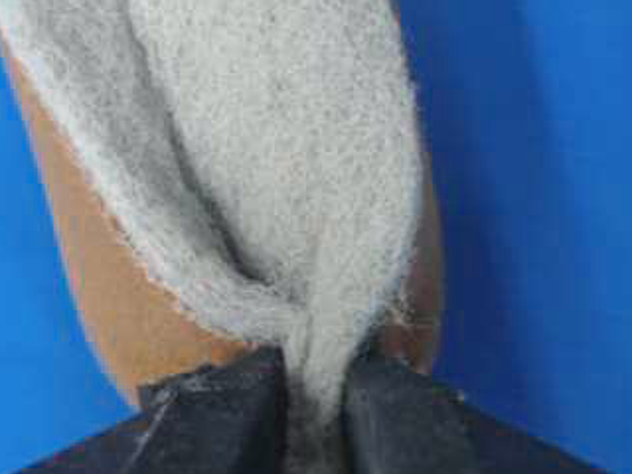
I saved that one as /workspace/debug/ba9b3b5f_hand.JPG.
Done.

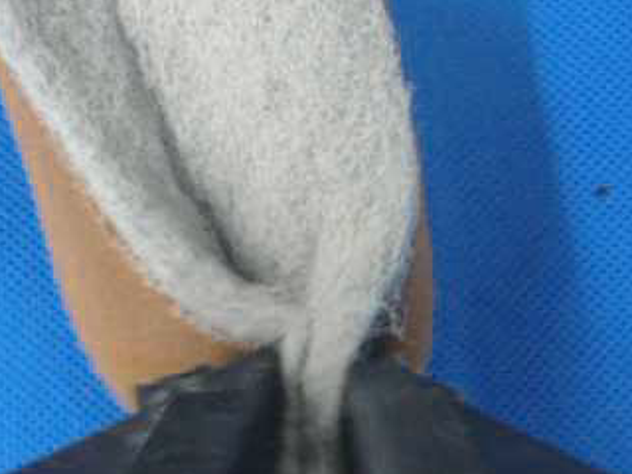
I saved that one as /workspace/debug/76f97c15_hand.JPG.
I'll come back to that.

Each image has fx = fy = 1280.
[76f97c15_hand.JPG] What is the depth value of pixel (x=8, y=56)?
Roughly 0.161 m
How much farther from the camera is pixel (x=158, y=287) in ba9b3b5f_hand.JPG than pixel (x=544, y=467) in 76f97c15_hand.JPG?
0.062 m
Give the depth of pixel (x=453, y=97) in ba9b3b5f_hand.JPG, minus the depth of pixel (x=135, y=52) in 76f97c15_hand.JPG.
0.040 m
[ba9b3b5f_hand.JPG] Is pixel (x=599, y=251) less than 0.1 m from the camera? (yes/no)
No
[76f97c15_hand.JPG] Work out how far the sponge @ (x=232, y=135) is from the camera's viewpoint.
Roughly 0.163 m
